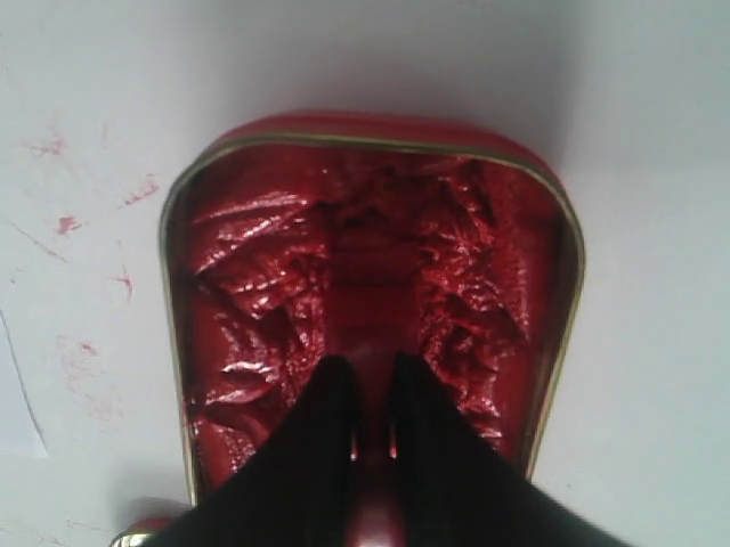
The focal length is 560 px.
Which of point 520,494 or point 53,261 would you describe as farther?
point 53,261

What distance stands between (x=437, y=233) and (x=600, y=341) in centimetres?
4.9

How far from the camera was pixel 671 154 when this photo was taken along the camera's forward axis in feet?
0.381

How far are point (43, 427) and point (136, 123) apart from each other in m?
0.130

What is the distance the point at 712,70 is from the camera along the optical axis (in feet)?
0.356

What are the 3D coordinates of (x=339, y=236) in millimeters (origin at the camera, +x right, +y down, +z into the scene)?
(-5, -3, 130)

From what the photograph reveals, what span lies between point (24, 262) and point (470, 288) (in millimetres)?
137

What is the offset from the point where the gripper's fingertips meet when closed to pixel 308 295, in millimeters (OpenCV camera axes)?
(-14, -21, 12)

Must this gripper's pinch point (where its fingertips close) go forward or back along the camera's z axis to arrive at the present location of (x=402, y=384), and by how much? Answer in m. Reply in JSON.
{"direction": "back", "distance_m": 0.018}

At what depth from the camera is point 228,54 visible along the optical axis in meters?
0.131

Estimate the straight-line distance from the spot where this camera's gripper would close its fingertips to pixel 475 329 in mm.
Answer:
31

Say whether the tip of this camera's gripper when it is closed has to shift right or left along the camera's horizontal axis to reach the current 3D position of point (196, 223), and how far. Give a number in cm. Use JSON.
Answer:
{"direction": "left", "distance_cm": 4.1}

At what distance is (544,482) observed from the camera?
159 mm

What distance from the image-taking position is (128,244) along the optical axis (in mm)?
162

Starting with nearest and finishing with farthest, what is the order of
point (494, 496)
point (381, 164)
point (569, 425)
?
point (494, 496) < point (381, 164) < point (569, 425)

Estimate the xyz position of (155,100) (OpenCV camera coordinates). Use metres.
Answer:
(-0.051, -0.037, 0.141)

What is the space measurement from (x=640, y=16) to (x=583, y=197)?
0.037 m

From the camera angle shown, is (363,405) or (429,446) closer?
(429,446)

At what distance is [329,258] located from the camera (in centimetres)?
13.0

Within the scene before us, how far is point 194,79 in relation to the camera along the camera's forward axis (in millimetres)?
136

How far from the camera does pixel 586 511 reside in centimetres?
16.1

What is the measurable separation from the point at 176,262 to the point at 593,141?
9.8cm

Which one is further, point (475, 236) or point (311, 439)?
point (475, 236)

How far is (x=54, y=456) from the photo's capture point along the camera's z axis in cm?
21.3

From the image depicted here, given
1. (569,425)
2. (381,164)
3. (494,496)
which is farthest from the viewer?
(569,425)

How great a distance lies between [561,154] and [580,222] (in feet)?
0.054

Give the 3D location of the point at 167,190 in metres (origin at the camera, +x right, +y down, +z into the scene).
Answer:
(-0.052, -0.015, 0.151)
